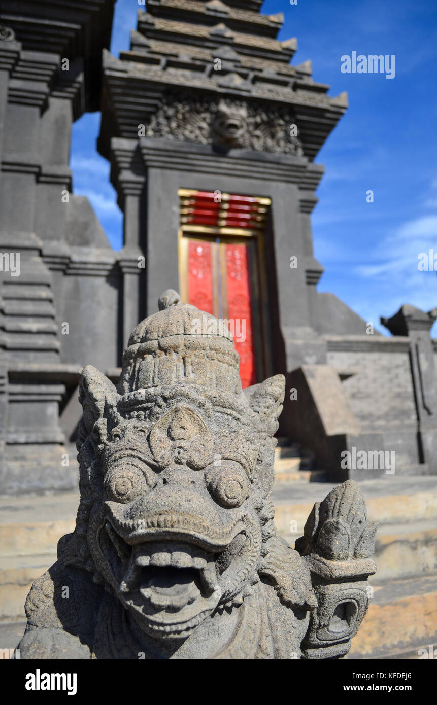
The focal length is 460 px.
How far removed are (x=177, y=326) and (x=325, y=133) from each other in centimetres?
732

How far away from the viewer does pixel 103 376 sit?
2.12 meters

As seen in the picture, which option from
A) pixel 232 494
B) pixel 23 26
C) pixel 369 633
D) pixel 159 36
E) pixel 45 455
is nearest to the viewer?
pixel 232 494

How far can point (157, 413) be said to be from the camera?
175cm

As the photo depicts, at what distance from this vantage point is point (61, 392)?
5.51 metres

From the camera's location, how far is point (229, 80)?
7.32 meters

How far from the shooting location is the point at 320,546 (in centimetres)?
188

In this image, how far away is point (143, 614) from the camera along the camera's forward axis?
4.66ft

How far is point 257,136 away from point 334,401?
466cm

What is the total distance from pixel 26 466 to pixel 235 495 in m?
4.00

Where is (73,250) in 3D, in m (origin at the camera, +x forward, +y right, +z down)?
(6.66, -2.09, -1.47)

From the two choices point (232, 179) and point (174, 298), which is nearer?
point (174, 298)

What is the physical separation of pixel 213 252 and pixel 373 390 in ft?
11.4

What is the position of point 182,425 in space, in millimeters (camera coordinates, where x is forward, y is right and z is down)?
(1703, -131, 269)

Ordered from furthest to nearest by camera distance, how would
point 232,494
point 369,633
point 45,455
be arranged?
point 45,455, point 369,633, point 232,494

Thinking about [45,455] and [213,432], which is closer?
[213,432]

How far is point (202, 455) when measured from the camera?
1.67 metres

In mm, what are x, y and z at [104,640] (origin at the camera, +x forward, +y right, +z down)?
(1639, -406, 1026)

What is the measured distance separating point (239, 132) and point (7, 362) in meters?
4.96

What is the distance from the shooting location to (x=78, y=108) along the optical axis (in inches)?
297

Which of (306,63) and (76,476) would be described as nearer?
(76,476)

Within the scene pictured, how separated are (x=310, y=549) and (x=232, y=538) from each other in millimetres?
557

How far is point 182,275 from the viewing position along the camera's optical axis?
24.3 ft
